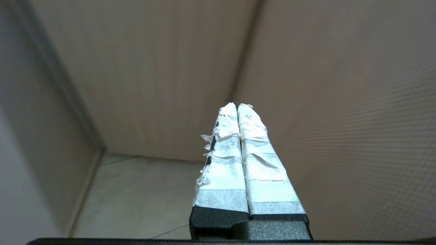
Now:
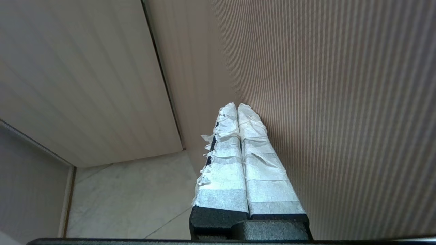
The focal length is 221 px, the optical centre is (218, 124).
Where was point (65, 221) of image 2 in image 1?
[82, 199]
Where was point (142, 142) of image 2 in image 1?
[177, 143]
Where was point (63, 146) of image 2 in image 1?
[108, 127]
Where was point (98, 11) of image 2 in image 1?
[211, 24]
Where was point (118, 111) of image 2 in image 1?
[175, 110]
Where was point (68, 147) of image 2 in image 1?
[112, 130]
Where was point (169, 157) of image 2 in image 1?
[192, 164]
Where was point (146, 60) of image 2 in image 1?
[225, 73]
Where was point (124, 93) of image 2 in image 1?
[189, 95]
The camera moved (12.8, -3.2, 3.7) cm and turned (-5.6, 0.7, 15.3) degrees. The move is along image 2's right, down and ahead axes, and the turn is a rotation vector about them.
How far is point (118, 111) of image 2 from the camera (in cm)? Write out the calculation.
Match in image 1: (175, 110)
Lens distortion: small
Corrected for the turn = (175, 110) rotated by (5.6, -0.7, -15.3) degrees = (167, 101)
Disparity in x = 167 - 118 = 49 px
Pixels from centre = 167 - 218 = -51 px
Depth = (focal length * move right - pixels from centre * move ahead) / disparity = (221 * 12.8 - (-51) * 3.7) / 49 = (2828.8 - (-188.7)) / 49 = 3017.5 / 49 = 61.6 cm
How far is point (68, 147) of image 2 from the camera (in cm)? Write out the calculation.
Match in image 1: (112, 130)
Lens distortion: small
Corrected for the turn = (112, 130) rotated by (5.6, -0.7, -15.3) degrees = (112, 137)
Disparity in x = 112 - 68 = 44 px
Pixels from centre = 112 - 218 = -106 px
Depth = (focal length * move right - pixels from centre * move ahead) / disparity = (221 * 12.8 - (-106) * 3.7) / 44 = (2828.8 - (-392.2)) / 44 = 3221 / 44 = 73.2 cm
